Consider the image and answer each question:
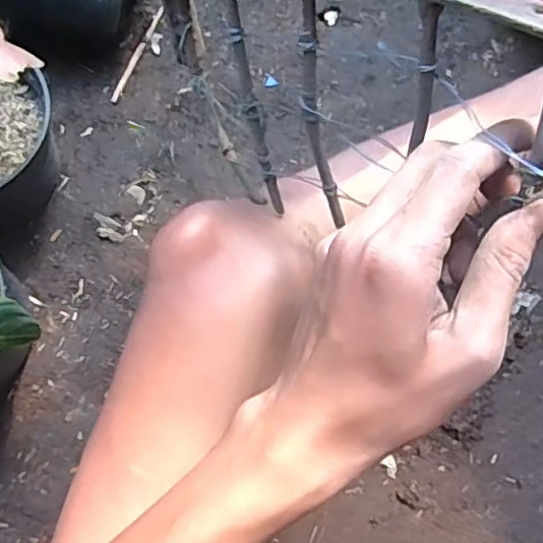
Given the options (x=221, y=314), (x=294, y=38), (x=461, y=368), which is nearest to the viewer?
(x=461, y=368)

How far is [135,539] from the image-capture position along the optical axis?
271mm

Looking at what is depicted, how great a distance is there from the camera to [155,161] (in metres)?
0.602

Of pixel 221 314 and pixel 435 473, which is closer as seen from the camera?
pixel 221 314

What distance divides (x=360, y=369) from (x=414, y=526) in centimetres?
36.7

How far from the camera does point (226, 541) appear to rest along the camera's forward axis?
24.9 cm

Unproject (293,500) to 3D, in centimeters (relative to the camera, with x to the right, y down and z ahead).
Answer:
(0.8, 8.8, 24.7)

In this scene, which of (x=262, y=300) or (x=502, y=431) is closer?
(x=262, y=300)

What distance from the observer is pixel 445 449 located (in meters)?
0.566

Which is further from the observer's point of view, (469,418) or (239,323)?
(469,418)

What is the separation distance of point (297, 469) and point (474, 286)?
0.096 meters

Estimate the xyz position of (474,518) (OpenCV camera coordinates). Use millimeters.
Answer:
(172, 208, 550)

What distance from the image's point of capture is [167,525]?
264 mm

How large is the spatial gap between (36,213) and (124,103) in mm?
140

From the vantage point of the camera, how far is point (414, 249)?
217 mm

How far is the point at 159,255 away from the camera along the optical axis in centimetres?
36.8

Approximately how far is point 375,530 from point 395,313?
0.380m

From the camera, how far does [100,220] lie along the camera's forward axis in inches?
22.27

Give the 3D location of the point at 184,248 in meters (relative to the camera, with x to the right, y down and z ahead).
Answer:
(-0.051, -0.014, 0.362)

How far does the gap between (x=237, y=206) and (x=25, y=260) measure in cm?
27.0

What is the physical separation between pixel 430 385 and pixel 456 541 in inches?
14.51

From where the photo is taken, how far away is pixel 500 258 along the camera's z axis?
0.763 ft

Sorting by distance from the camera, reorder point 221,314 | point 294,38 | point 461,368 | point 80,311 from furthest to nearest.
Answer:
point 294,38
point 80,311
point 221,314
point 461,368
